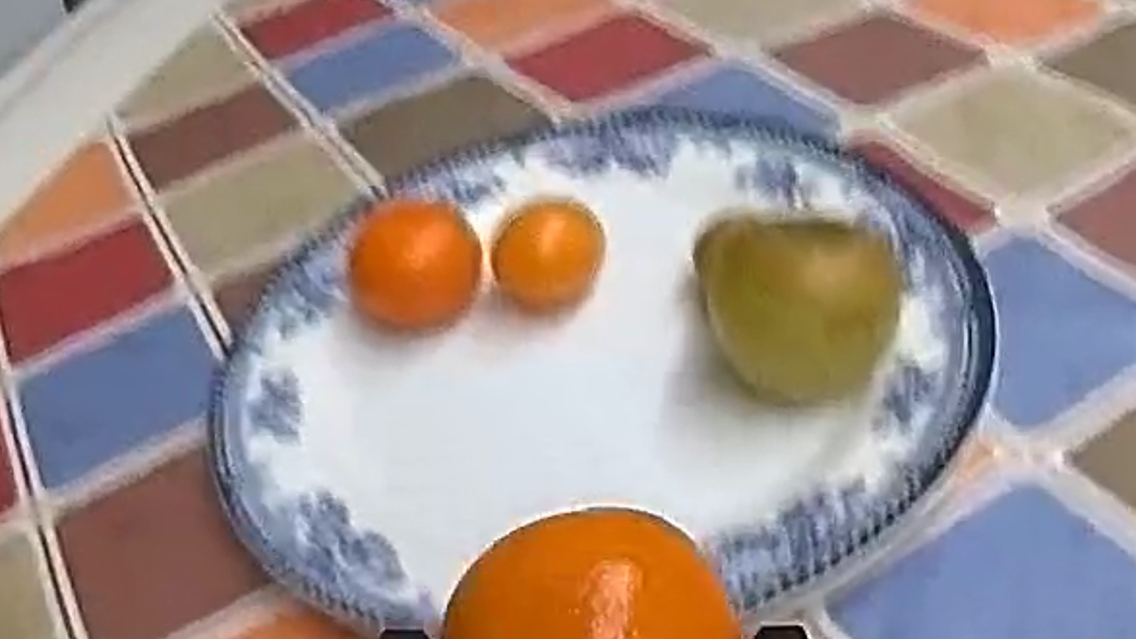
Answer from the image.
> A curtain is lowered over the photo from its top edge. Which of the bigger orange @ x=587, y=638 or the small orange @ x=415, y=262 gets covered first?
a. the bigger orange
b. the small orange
b
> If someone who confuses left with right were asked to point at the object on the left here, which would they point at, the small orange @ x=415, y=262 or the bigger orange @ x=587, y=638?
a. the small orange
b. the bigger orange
b
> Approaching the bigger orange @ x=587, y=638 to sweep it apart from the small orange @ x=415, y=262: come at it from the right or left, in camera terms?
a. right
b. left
b
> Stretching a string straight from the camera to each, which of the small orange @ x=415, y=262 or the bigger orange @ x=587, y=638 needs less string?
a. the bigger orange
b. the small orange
a
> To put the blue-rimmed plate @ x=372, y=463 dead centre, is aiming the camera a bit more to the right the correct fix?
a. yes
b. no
b
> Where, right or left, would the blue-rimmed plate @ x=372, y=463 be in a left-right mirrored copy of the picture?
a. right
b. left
a
